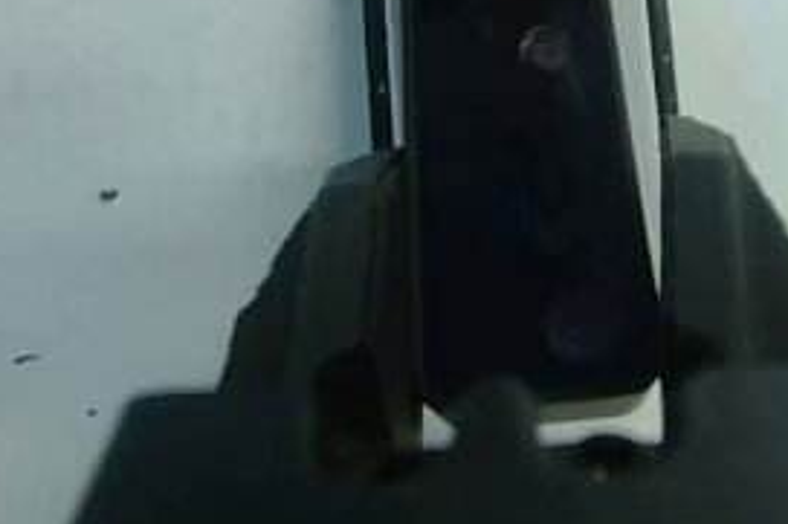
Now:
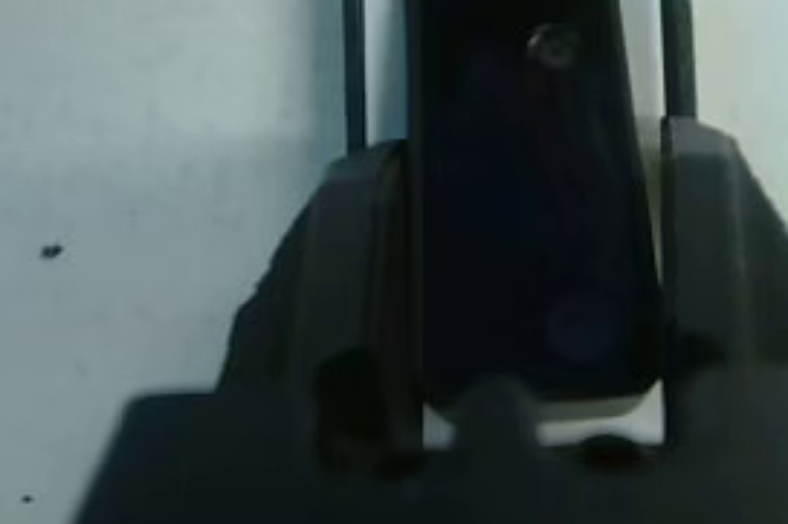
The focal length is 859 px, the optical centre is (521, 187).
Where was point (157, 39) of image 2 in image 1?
[200, 10]
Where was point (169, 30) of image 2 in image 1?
[209, 2]
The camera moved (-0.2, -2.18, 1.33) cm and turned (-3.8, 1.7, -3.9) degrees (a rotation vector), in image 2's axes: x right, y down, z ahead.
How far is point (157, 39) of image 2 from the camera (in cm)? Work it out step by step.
Same point in image 1: (200, 10)
Lens distortion: small
Corrected for the turn = (200, 10) rotated by (3.8, -1.7, 3.9) degrees = (180, -76)
Parallax in y = -76 - 39 = -115 px
Pixels from centre = -76 - 187 = -263 px
Depth = (focal length * move down - pixels from centre * move ahead) / parallax = (859 * (-2.18) - (-263) * 1.33) / (-115) = (-1872.62 - (-349.79)) / (-115) = -1522.83 / (-115) = 13.2 cm
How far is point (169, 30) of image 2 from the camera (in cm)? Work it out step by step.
Same point in image 1: (209, 2)
Lens distortion: small
Corrected for the turn = (209, 2) rotated by (3.8, -1.7, 3.9) degrees = (190, -83)
Parallax in y = -83 - 30 = -113 px
Pixels from centre = -83 - 187 = -270 px
Depth = (focal length * move down - pixels from centre * move ahead) / parallax = (859 * (-2.18) - (-270) * 1.33) / (-113) = (-1872.62 - (-359.1)) / (-113) = -1513.52 / (-113) = 13.4 cm
